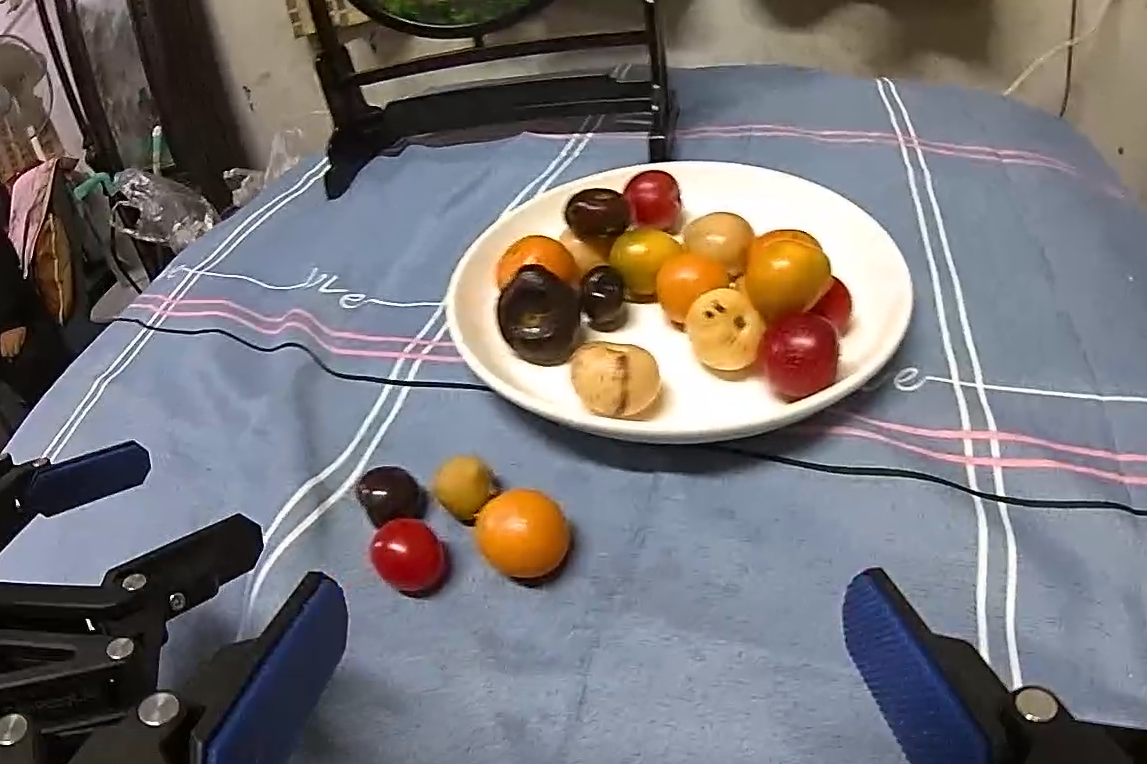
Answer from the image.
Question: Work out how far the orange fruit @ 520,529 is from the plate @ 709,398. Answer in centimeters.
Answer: about 11.6 cm

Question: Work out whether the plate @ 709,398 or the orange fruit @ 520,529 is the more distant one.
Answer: the plate

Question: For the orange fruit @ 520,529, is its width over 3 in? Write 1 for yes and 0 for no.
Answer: 0

